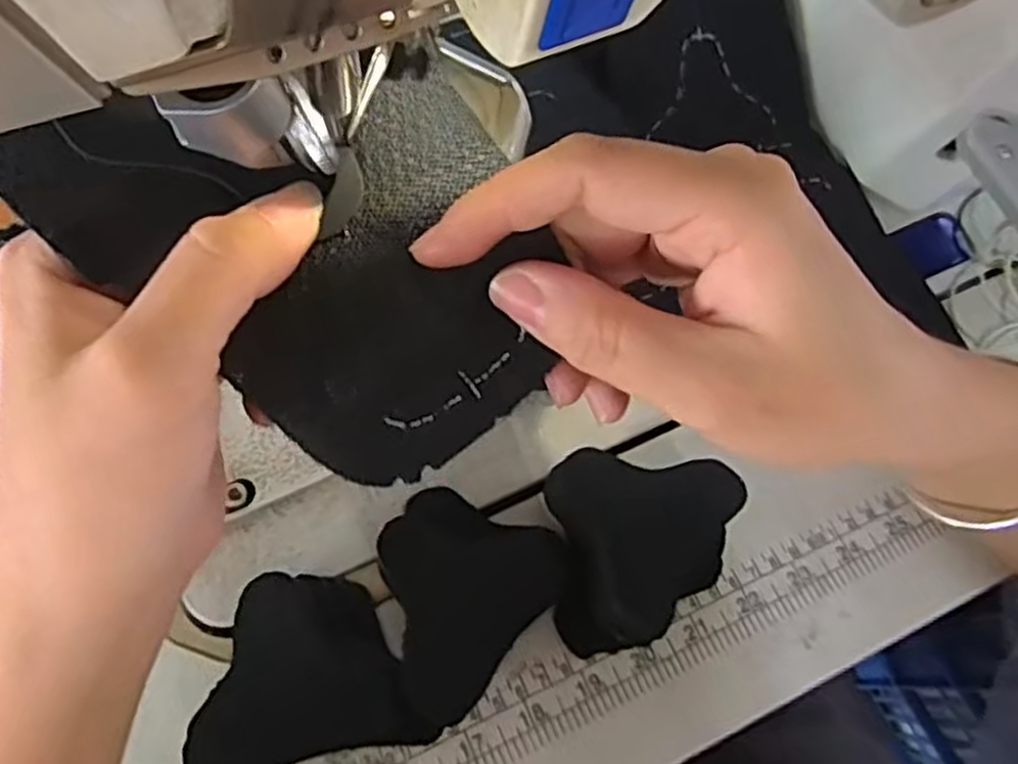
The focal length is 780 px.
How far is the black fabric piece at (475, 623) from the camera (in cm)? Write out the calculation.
Edge pixels: (437, 488), (437, 736)
Actual size ≈ 9.9 cm
Apparent size = 736 - 488 = 248 px
Depth = focal length × actual size / apparent size = 780 × 9.9 / 248 = 31.1 cm
